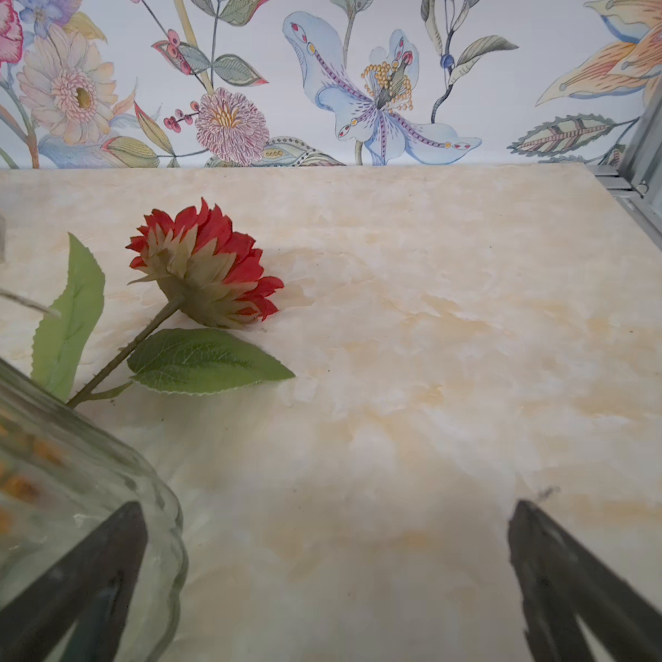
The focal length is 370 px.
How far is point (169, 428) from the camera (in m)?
0.21
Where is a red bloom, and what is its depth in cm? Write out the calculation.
Location: (203, 260)
Edges: (147, 224), (277, 310)
Apparent size = √((277 - 147)² + (310 - 224)²) = 156 px
True size ≈ 9.5 cm
Depth = focal length · true size / apparent size = 370 · 9.5 / 156 = 22.5 cm
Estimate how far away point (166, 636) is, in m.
0.14
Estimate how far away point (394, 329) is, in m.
0.25
